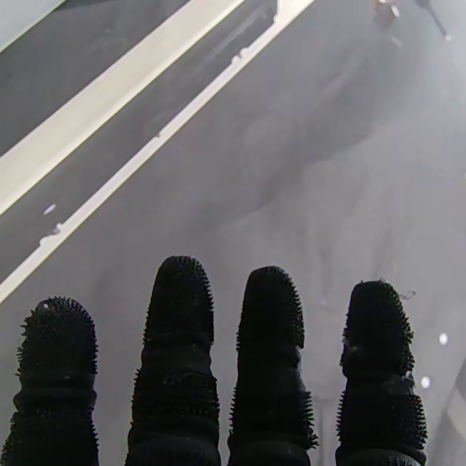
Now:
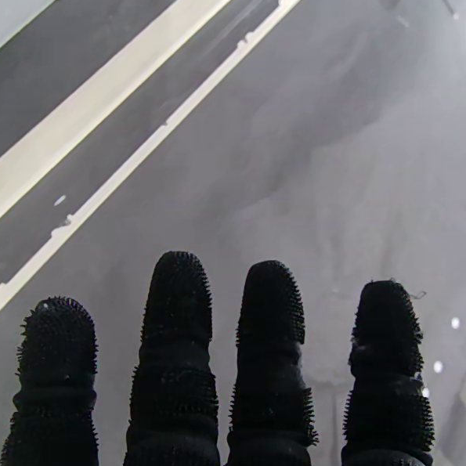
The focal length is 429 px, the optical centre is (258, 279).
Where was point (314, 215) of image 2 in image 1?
[304, 230]
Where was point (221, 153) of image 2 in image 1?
[213, 166]
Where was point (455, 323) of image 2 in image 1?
[443, 338]
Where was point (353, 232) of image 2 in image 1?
[343, 247]
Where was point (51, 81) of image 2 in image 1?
[44, 91]
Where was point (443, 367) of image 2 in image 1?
[431, 383]
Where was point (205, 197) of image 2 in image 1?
[196, 209]
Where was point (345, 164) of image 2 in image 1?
[337, 179]
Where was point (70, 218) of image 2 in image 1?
[59, 227]
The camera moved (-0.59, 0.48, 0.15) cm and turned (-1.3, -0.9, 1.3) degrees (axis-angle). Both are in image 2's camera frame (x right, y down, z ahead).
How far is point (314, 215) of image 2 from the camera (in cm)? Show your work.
Same point in image 1: (304, 230)
Lens distortion: small
Without the rotation = (304, 230) rotated by (1.3, 0.9, -1.3) degrees = (310, 219)
Shift in x = 310 - 314 = -4 px, too small to triangulate
Depth ~ 62.9 cm
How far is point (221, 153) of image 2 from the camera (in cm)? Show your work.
Same point in image 1: (213, 166)
Lens distortion: small
Without the rotation = (213, 166) rotated by (1.3, 0.9, -1.3) degrees = (217, 157)
Shift in x = 217 - 221 = -4 px, too small to triangulate
Depth ~ 55.2 cm
